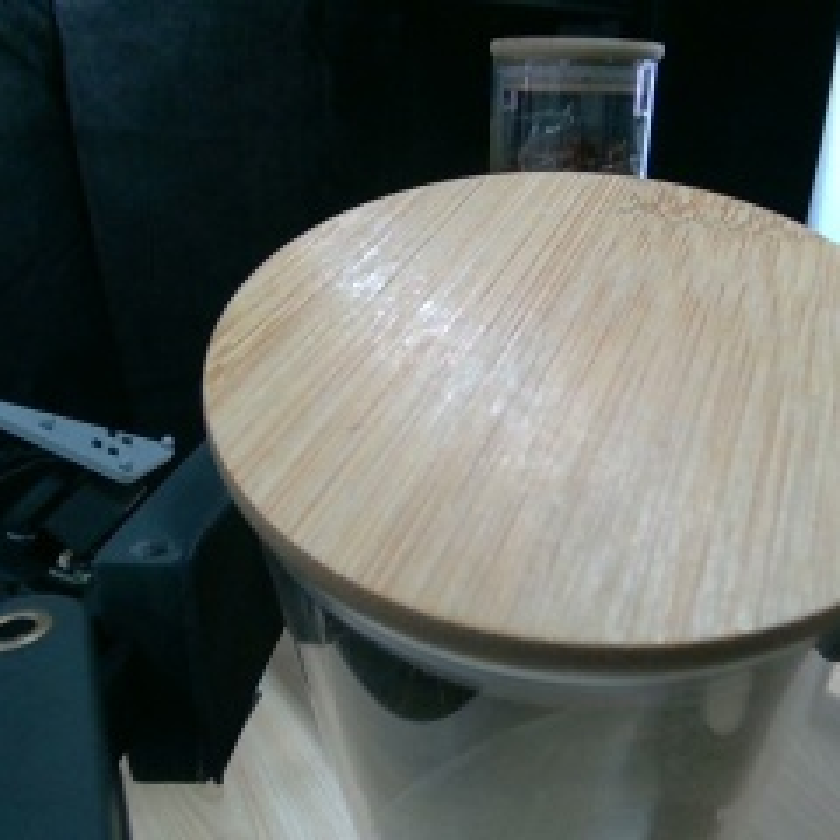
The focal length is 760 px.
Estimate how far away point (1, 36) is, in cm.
95.0
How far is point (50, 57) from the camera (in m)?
0.990
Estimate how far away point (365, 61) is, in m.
1.239
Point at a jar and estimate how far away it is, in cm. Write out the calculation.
Position in the image: (575, 106)
Edges: (492, 101), (653, 109)
Apparent size = √((653 − 492)² + (109 − 101)²) = 161 px
Actual size ≈ 6.4 cm
Depth = focal length × actual size ÷ apparent size = 760 × 6.4 ÷ 161 = 30.2 cm
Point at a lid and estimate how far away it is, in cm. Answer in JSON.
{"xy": [593, 411], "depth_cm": 6.6}
